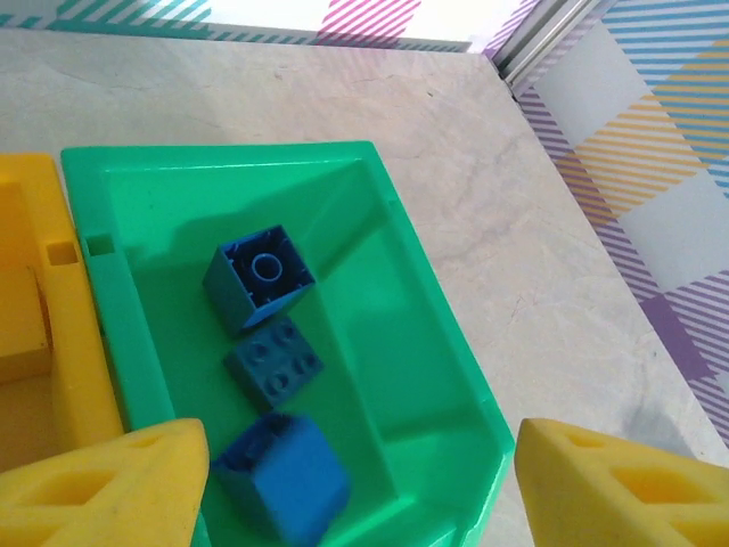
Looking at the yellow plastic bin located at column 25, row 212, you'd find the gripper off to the right in this shot.
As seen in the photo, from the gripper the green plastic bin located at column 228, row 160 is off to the left.
